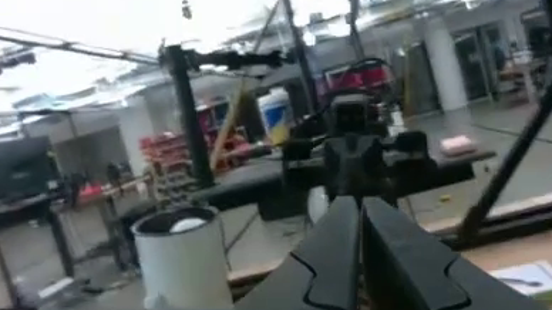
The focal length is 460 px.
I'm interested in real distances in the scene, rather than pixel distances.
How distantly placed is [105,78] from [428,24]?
294.9 centimetres

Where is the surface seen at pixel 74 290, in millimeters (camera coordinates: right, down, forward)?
(-1365, 925, 3306)

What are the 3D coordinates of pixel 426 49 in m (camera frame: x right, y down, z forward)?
(1.326, -0.935, 3.931)

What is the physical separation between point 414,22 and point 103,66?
9.250 feet

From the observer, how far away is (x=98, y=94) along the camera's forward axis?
434.8cm

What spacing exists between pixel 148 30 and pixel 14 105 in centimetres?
140.2

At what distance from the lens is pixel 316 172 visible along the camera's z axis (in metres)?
0.556

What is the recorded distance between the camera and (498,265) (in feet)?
1.819

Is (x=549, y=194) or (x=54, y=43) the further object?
(x=54, y=43)

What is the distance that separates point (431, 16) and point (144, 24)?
99.67 inches

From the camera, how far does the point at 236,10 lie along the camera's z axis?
13.361 feet

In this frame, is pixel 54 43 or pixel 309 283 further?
pixel 54 43

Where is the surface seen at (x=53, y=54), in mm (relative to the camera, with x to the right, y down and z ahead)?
(-1959, -892, 4213)

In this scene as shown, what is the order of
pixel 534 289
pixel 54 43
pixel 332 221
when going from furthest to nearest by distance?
pixel 54 43
pixel 534 289
pixel 332 221

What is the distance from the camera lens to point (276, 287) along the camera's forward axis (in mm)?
65

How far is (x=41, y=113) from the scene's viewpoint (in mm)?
4334

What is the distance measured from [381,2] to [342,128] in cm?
370.8

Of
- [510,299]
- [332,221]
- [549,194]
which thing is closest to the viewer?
[510,299]

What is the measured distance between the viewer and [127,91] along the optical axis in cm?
435.3

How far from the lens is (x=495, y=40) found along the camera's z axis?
12.770 ft

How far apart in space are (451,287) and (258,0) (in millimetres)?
4244

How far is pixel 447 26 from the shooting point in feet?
12.798
